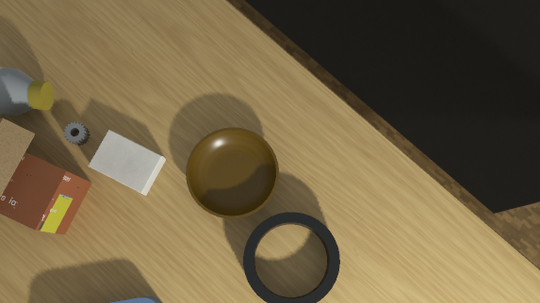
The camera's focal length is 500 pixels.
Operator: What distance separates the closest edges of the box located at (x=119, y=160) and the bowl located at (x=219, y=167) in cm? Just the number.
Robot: 2.7
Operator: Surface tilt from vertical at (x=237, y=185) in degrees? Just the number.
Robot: 90
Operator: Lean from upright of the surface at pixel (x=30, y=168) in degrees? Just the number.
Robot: 90
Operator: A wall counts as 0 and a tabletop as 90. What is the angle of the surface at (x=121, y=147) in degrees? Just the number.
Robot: 90
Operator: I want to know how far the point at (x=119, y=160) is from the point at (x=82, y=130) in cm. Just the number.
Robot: 5.4
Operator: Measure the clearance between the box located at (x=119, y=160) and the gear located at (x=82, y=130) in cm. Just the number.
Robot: 2.1
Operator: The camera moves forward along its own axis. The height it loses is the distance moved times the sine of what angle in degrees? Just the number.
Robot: 77
